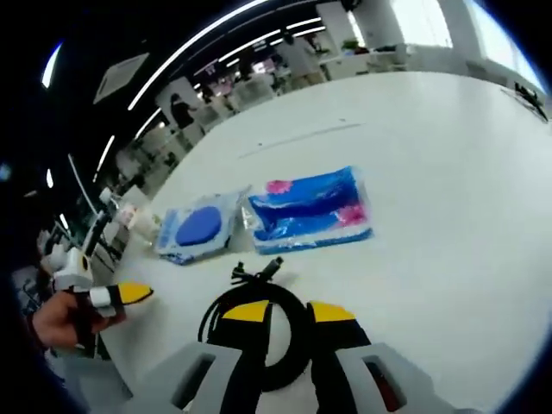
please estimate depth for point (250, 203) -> 21.9 cm, roughly.
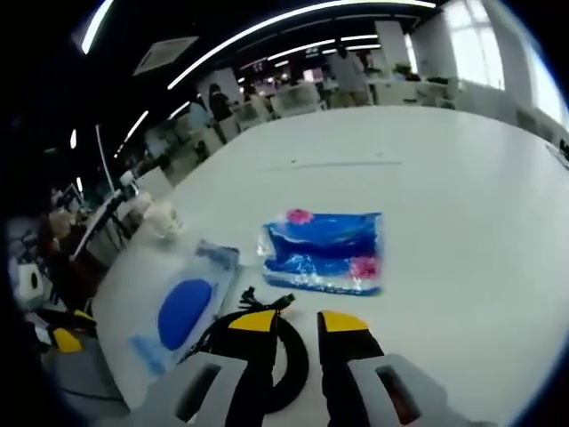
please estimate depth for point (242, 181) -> 43.9 cm, roughly.
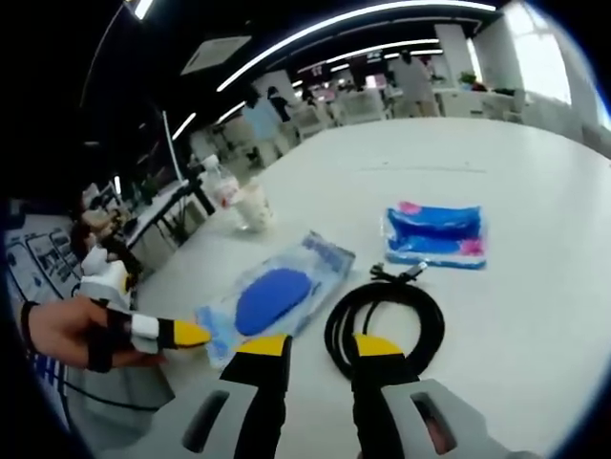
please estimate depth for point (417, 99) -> 186.1 cm, roughly.
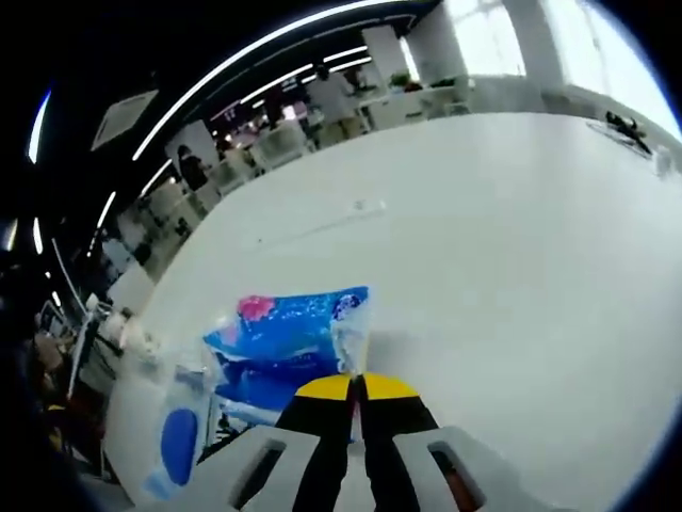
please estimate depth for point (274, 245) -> 37.5 cm, roughly.
